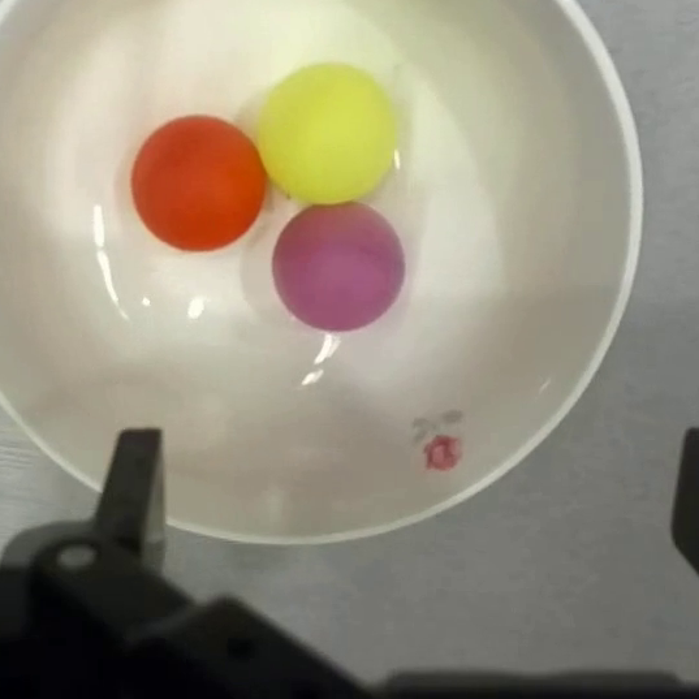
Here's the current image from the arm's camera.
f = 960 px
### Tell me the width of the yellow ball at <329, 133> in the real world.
About 3.9 cm.

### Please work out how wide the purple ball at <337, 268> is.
About 3.8 cm.

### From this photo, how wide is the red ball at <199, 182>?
About 3.9 cm.

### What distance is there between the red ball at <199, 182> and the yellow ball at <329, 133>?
About 3.8 cm.

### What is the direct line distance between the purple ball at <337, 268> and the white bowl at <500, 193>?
About 5.4 cm.

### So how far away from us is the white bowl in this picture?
About 27.6 cm.

